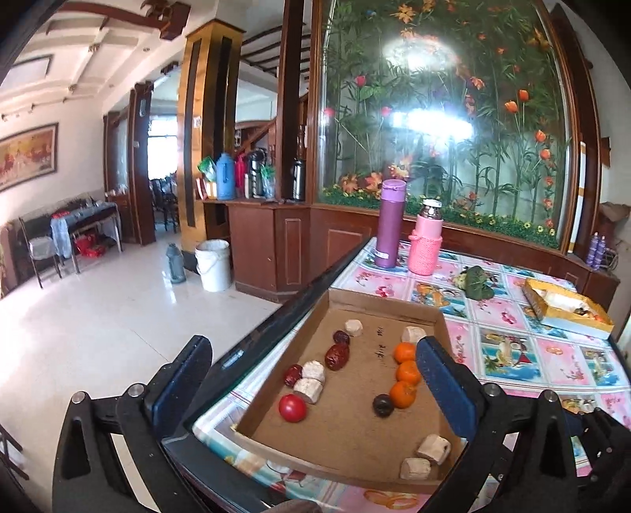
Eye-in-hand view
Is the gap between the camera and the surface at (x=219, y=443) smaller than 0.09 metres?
no
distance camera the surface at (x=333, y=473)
~0.14 metres
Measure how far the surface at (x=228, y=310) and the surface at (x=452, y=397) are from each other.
~1.76 metres
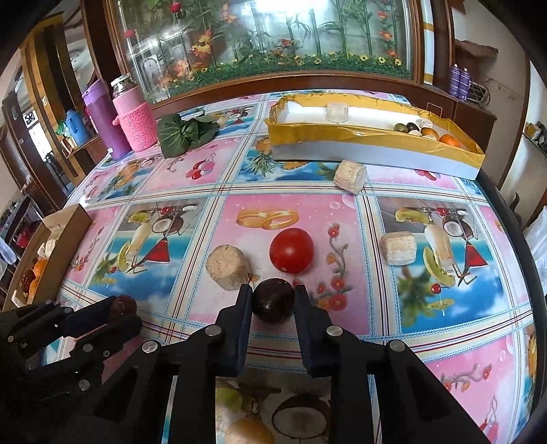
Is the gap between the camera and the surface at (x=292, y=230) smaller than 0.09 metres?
no
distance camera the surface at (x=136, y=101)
~0.30 metres
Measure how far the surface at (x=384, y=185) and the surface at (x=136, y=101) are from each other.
~0.47 metres
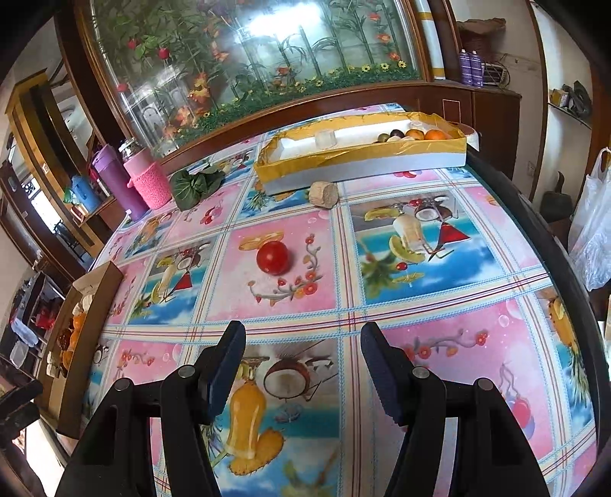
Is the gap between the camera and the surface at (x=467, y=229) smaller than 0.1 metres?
no
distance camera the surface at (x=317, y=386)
~0.14 metres
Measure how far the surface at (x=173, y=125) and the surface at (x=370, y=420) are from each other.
~1.60 metres
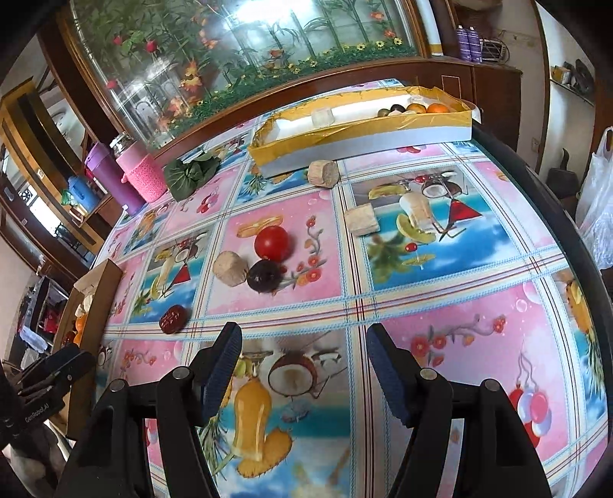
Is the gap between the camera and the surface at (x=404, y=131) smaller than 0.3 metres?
yes
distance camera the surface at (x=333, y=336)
~0.15 metres
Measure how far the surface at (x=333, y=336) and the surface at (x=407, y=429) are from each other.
~0.08 metres
